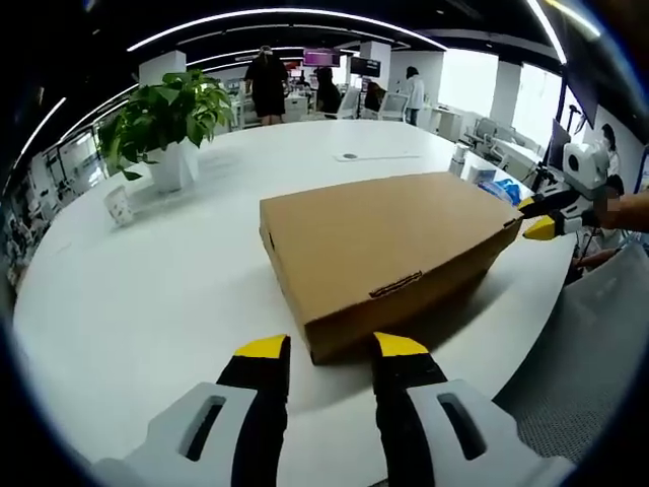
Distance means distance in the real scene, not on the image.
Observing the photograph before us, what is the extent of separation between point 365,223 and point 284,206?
0.076 meters

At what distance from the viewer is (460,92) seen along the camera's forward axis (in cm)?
359.9

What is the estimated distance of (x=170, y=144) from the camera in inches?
13.47

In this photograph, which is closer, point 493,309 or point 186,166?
point 493,309

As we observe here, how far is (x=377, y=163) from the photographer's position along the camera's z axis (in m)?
0.543

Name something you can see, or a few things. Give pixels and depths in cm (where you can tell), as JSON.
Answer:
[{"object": "small cup", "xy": [119, 203]}, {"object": "potted plant", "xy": [167, 117], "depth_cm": 28.5}, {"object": "round white table", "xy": [152, 294], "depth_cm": 21.6}, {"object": "brown cardboard shoe box", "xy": [390, 244], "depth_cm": 15.1}]

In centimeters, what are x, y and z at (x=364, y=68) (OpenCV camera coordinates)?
(58.0, -307.4, 287.7)

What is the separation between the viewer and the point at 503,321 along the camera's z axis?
20.3 cm

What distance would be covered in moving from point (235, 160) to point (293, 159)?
0.593 ft

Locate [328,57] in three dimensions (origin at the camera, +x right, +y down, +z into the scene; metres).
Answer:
(-0.063, -2.895, 2.457)

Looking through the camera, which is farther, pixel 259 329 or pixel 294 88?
pixel 294 88

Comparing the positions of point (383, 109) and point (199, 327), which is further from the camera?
point (383, 109)

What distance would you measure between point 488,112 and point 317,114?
3931 millimetres

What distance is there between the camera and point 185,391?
0.138 meters

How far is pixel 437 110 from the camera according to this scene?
3.557 metres

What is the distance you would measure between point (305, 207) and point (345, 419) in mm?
197

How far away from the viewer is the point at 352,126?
3.000 ft

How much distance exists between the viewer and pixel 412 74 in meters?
2.584
